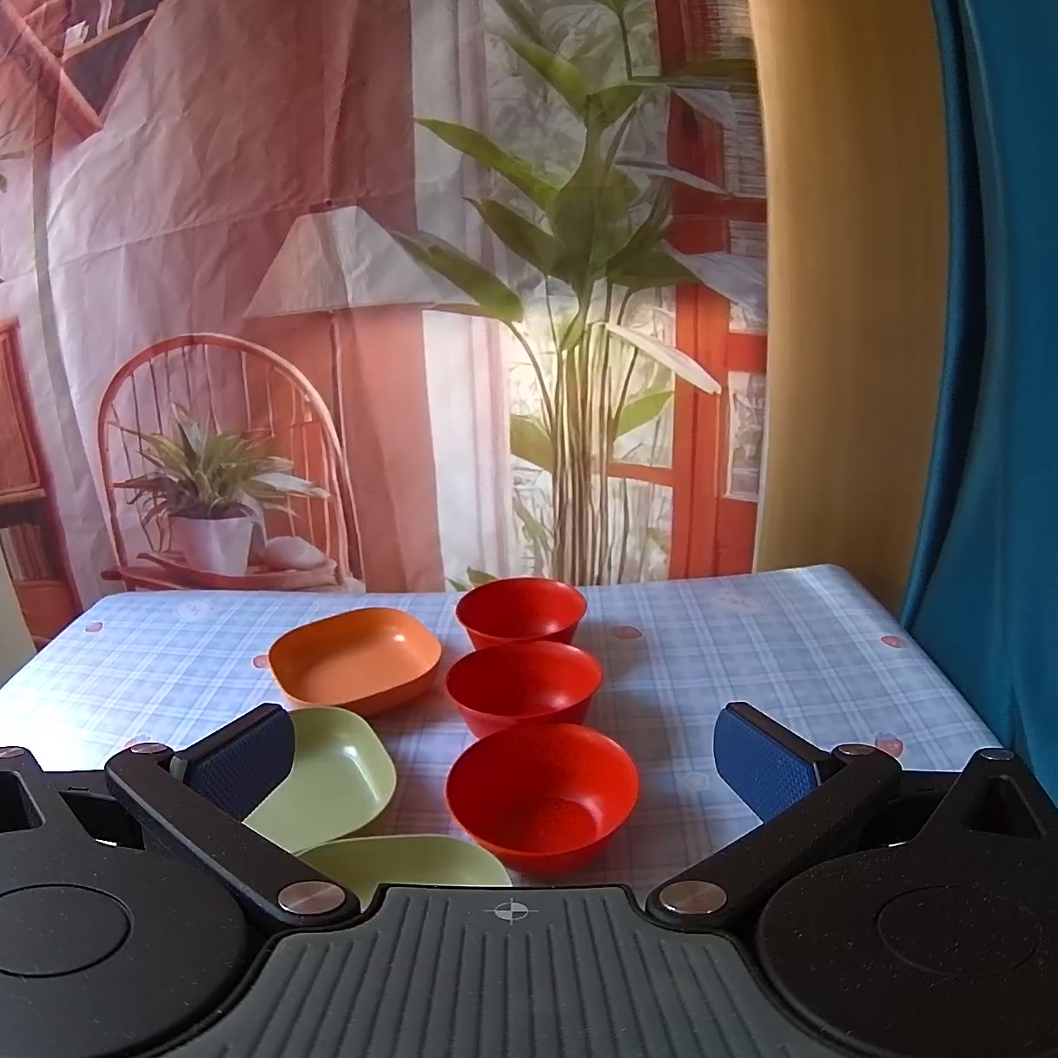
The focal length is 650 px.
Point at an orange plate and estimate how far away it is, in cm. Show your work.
Pixel: (357, 658)
Edges: (281, 688), (438, 640)
Apparent size = √((438 - 281)² + (688 - 640)²) = 164 px
Physical size ≈ 15.3 cm
Distance from the camera = focal length · physical size / apparent size = 650 · 15.3 / 164 = 60.6 cm
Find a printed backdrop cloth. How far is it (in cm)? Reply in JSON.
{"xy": [361, 296], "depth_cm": 71.1}
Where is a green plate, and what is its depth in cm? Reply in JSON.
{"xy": [331, 774], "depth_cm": 45.7}
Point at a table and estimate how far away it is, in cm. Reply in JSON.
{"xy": [752, 644], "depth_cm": 59.4}
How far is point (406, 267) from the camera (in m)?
0.692
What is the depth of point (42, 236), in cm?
70.6
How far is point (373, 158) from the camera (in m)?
0.639
